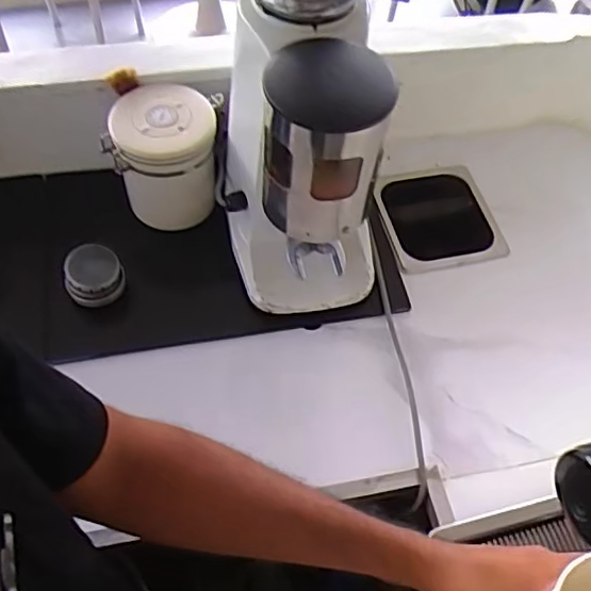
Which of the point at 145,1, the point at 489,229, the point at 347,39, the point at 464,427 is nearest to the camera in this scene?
the point at 347,39

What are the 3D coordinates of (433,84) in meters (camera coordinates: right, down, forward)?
(0.195, -0.297, 0.901)

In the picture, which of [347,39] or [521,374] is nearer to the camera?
[347,39]

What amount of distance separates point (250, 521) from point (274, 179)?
1.090 feet

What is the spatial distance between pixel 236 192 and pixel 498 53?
1.348 feet

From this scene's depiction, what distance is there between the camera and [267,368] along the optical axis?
77.4 cm

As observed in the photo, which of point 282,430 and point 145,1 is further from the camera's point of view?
point 145,1

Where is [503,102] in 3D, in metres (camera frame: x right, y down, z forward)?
(0.304, -0.282, 0.937)

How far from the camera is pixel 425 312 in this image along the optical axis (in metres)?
0.815

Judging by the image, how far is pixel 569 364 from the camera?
77.4 centimetres

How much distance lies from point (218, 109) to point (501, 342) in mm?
455

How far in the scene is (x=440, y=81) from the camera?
2.933ft

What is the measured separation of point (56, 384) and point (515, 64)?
0.766 m

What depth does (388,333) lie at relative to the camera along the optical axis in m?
0.799

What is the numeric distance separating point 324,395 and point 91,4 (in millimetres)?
1829

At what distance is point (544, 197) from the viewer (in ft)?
3.010

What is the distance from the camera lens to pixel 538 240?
88.1 cm

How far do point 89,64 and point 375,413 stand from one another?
0.541 meters

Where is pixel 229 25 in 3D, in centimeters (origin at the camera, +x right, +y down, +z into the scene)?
(-23.0, -94.3, 223.0)

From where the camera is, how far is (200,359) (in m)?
0.765

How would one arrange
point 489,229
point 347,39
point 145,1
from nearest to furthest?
point 347,39 → point 489,229 → point 145,1

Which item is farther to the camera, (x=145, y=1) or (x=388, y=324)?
(x=145, y=1)

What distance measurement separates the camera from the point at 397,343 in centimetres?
79.5
